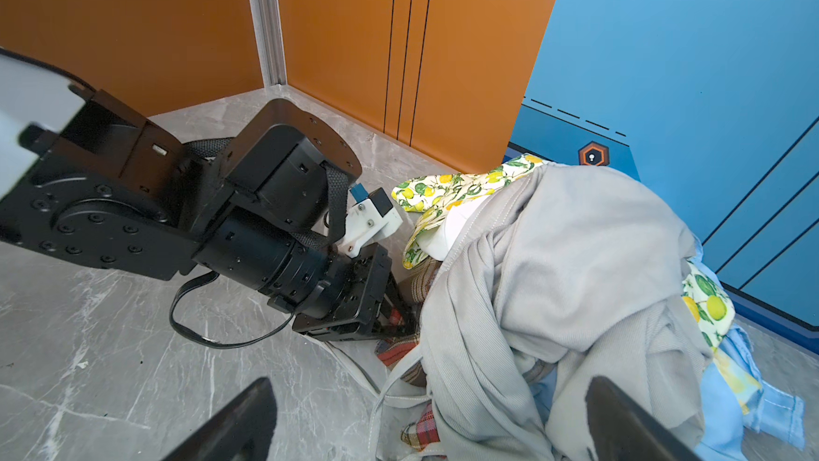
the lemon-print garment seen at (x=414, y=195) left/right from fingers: 0.8 inches left
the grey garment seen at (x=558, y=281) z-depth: 8.5 inches
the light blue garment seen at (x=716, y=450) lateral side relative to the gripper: Right
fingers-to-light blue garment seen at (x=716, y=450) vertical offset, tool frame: 8.0 inches down
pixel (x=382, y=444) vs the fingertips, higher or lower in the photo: Lower
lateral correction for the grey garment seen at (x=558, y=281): 3.5 inches right
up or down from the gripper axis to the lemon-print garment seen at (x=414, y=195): Down
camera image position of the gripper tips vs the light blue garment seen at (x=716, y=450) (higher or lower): Higher
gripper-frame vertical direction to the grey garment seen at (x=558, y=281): Down
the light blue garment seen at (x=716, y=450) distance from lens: 10.6 inches
